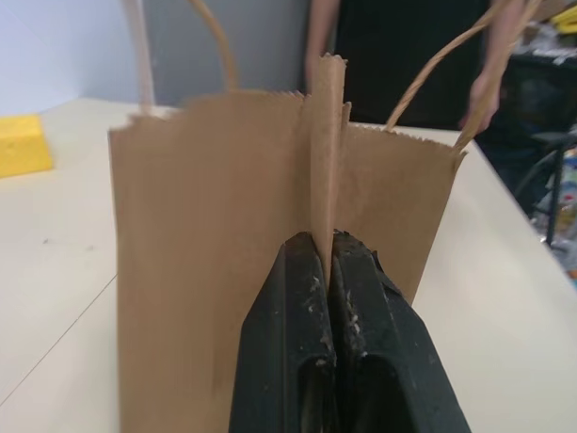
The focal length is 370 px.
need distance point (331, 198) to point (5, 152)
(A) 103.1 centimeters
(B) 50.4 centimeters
B

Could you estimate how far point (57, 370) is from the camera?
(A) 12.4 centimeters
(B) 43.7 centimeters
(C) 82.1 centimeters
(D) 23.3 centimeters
D

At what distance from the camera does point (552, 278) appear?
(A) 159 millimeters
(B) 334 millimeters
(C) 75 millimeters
B

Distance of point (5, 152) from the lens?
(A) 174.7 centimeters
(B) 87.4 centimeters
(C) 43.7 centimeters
C

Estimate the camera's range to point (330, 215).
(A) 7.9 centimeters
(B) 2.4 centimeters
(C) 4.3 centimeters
A

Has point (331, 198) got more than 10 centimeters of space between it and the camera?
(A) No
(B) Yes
A

